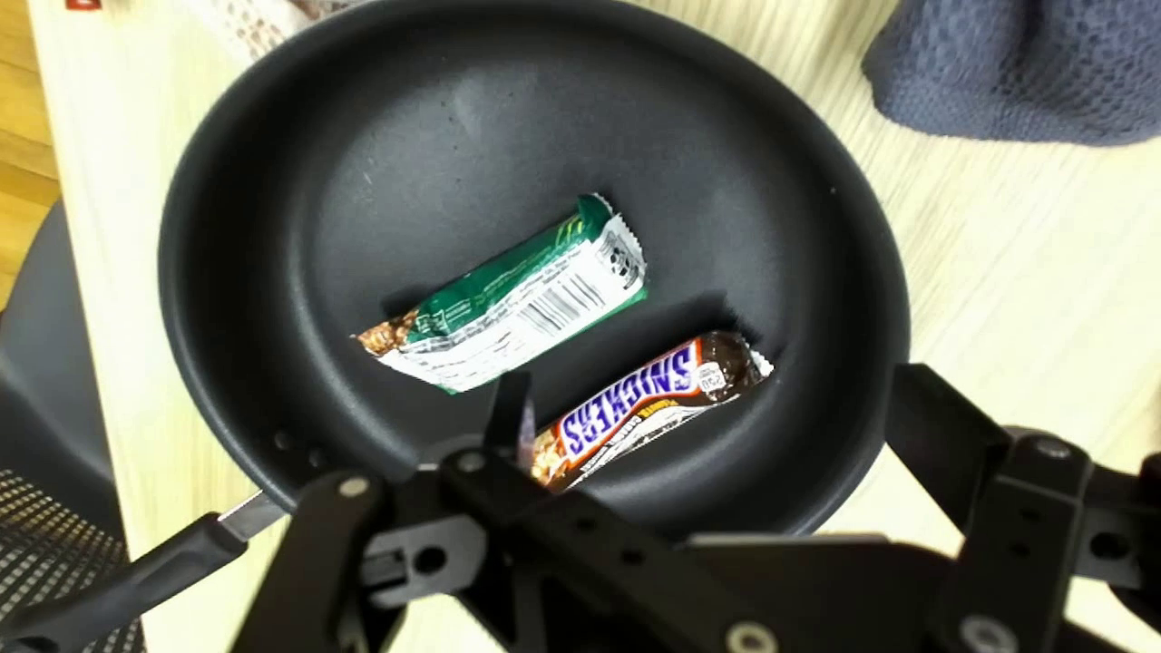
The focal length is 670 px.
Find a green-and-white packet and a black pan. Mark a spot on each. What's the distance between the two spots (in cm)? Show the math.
Green-and-white packet: at (515, 306), depth ≈ 26.7 cm
Black pan: at (544, 118), depth ≈ 25.9 cm
Offset in the image plane ≈ 7.4 cm
Depth offset = 26.7 - 25.9 = 0.8 cm
Total distance = sqrt(offset in the image plane^2 + depth offset^2) = sqrt(7.4^2 + 0.8^2) = 7.4 cm
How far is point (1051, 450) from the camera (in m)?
0.118
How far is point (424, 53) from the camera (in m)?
0.239
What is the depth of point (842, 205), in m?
0.213
